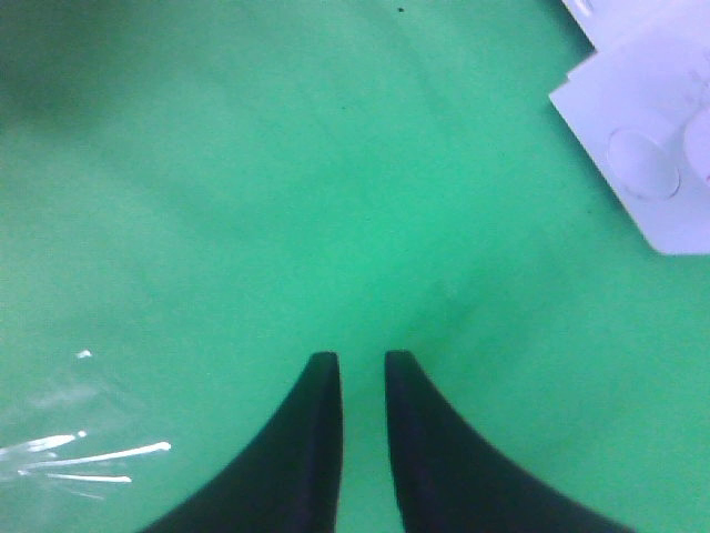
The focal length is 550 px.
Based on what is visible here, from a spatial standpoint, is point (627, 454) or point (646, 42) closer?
point (646, 42)

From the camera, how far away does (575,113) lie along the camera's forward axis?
243 mm

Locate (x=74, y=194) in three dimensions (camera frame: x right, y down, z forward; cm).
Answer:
(-11.9, -2.1, 23.7)

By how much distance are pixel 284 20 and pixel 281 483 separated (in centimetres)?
22.9

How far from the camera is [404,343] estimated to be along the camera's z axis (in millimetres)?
260

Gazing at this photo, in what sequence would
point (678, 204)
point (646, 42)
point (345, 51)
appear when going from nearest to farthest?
point (646, 42)
point (678, 204)
point (345, 51)

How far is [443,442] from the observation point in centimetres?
8.2

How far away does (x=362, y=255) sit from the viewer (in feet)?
0.84

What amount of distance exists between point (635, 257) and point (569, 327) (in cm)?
5.0

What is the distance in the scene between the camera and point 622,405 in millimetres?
280

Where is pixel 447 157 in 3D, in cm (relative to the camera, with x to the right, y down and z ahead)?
(4.4, -4.2, 26.6)

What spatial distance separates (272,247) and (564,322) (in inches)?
5.81

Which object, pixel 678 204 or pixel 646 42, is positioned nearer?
pixel 646 42

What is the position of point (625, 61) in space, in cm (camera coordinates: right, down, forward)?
(9.7, -6.6, 20.2)

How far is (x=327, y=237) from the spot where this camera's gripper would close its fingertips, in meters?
0.14

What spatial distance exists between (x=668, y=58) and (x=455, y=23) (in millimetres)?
110

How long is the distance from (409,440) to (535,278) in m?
0.21

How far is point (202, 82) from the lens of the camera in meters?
0.25

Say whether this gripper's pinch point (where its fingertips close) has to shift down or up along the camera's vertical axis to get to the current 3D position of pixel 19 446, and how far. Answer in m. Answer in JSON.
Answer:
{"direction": "down", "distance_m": 0.051}

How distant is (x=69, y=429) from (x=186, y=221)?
3.87 inches

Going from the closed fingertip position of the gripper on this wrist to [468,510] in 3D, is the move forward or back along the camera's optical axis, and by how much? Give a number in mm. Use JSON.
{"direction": "back", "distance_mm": 55}

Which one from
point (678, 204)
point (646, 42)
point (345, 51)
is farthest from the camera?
point (345, 51)

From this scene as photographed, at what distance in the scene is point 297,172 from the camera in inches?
9.97

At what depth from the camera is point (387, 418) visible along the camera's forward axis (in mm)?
91

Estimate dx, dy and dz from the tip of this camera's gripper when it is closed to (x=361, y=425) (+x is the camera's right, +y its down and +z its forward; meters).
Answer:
(0.002, 0.051, 0.134)

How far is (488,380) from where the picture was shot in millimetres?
268
